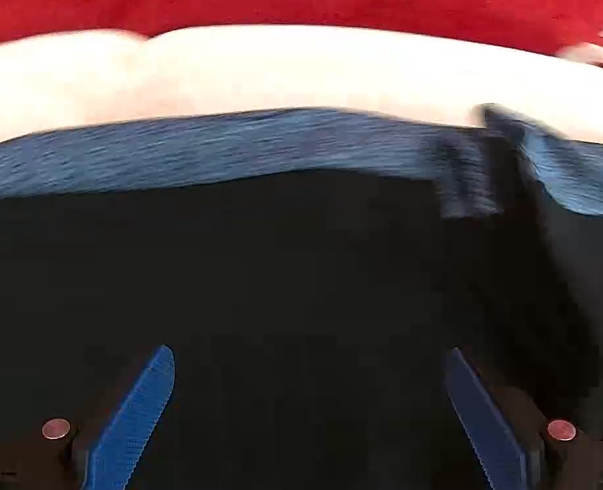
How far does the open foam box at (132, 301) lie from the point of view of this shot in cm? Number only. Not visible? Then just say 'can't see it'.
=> can't see it
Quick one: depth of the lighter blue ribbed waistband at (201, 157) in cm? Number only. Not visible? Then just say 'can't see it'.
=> 16.1
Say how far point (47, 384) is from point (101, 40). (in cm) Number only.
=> 20.1
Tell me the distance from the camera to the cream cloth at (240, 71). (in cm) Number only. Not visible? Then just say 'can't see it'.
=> 21.2
